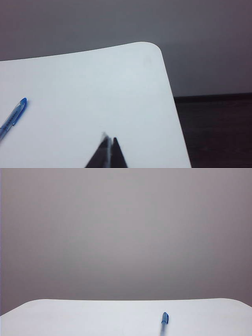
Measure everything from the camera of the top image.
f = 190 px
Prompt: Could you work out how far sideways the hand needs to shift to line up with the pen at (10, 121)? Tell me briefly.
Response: 19.8 centimetres left, approximately.

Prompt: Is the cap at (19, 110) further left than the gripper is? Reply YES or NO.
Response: YES

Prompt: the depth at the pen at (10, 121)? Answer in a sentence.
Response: Its depth is about 32.6 centimetres.

